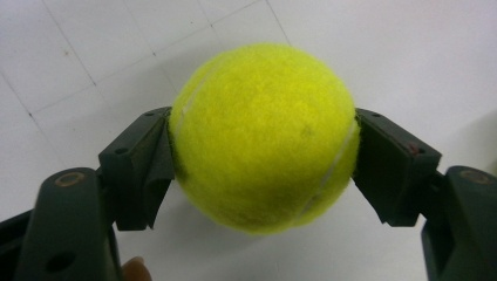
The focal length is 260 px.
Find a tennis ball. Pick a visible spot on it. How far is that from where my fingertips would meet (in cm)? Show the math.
Where the fingertips would meet: pixel (259, 129), depth ≈ 10.8 cm
Tennis ball: pixel (264, 129), depth ≈ 5.9 cm
Ahead = object depth − fingertip depth = 5.9 − 10.8 = -4.9 cm
Right of the fingertips ≈ -0.1 cm
Down from the fingertips ≈ 0.2 cm
Straight-line distance = √(ahead² + right² + down²) = √((-4.9)² + (-0.1)² + 0.2²) = 4.9 cm
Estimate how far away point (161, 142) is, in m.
0.073
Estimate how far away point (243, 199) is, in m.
0.064
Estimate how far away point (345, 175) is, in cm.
6.9
